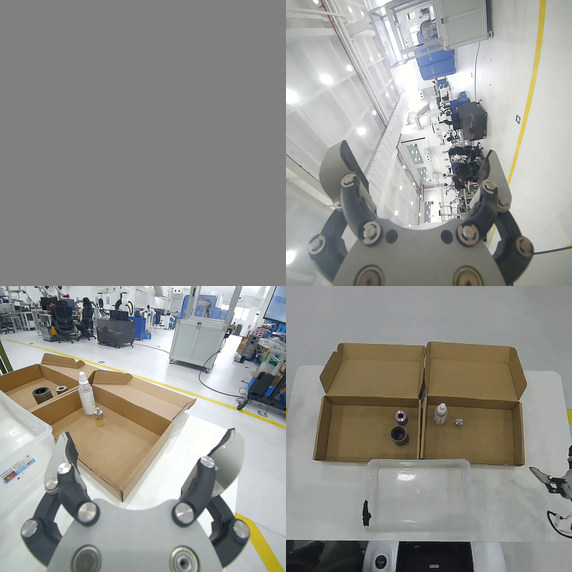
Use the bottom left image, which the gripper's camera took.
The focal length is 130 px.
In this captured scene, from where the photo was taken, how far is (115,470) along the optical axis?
0.316 meters

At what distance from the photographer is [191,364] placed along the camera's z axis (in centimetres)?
290.4

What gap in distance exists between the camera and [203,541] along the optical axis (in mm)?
51

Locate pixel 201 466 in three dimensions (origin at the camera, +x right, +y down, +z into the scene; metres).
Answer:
(0.037, 0.024, 0.084)

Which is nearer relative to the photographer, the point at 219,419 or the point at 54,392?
the point at 54,392

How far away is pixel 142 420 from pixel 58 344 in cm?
421.6

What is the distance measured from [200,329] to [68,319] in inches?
128.29

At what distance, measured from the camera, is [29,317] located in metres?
3.982

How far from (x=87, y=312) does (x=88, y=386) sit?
4629mm

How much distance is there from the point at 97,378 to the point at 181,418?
1.146 ft

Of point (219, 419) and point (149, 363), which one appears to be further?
point (149, 363)

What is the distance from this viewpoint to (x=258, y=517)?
819 millimetres

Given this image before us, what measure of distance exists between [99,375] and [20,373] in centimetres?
36.7

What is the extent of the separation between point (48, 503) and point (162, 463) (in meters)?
0.295

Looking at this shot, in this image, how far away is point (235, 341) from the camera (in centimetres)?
504.7

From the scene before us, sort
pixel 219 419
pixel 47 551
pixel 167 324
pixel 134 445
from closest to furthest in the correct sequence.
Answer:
pixel 47 551 < pixel 134 445 < pixel 219 419 < pixel 167 324

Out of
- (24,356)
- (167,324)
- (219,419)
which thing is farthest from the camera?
(167,324)

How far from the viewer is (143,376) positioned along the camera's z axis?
2141 mm

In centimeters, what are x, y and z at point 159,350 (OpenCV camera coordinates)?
(44.2, -229.7, 364.0)

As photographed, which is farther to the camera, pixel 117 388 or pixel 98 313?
pixel 98 313

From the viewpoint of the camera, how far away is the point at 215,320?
2105 mm

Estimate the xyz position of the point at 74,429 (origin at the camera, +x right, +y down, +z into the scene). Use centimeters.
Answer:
(-21.3, 0.2, 39.4)

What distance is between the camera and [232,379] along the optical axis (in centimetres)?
249.9
